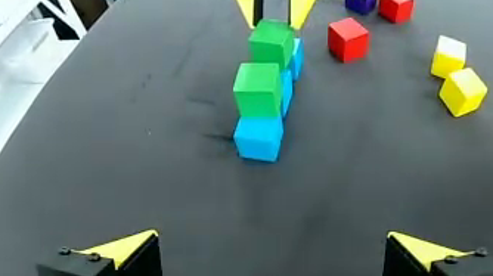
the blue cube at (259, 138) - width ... 35 mm.
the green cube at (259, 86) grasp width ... 34 mm.
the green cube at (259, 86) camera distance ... 220 mm.
